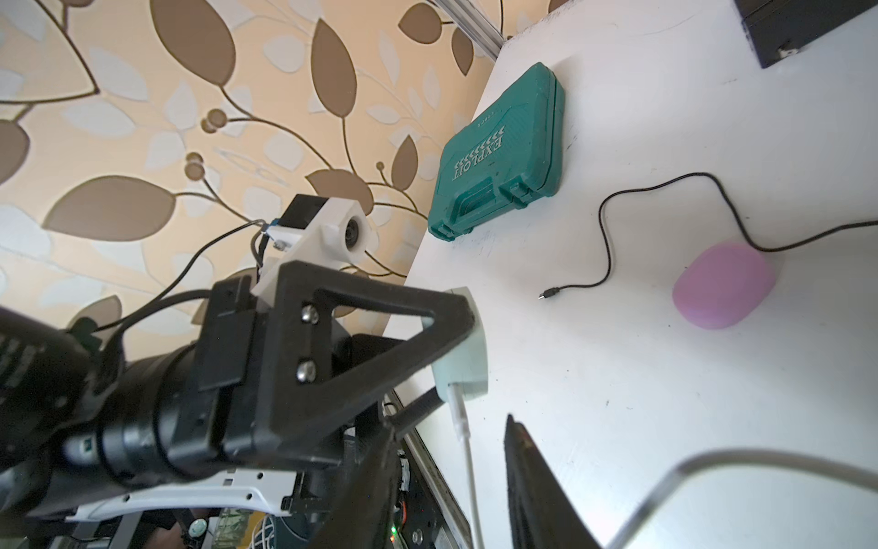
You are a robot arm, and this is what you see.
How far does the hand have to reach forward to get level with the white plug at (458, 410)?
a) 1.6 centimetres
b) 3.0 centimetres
b
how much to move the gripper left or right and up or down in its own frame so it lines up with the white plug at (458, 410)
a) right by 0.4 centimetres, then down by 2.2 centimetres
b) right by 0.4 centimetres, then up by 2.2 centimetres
a
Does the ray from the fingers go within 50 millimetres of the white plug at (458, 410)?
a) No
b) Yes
b
